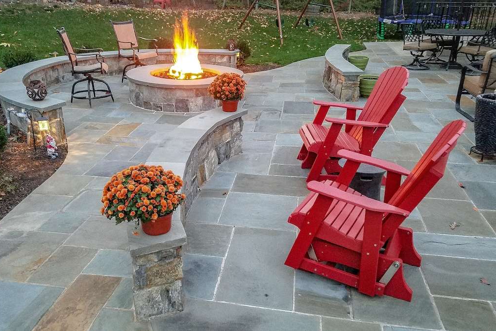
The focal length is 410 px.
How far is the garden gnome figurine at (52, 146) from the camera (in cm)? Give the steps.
Edges: (49, 133), (53, 159)
Physical size ~ 29.8 cm
Apparent size = sqrt((53 - 49)**2 + (159 - 133)**2) = 26 px
Distance from the camera = focal length * physical size / apparent size = 410 * 29.8 / 26 = 469.9 cm
